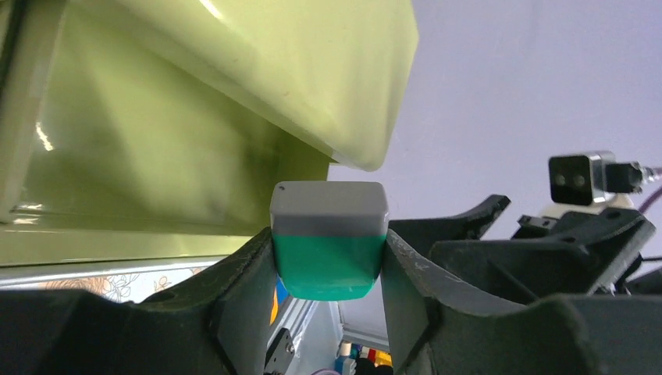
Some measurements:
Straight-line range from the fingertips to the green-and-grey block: 3 centimetres.
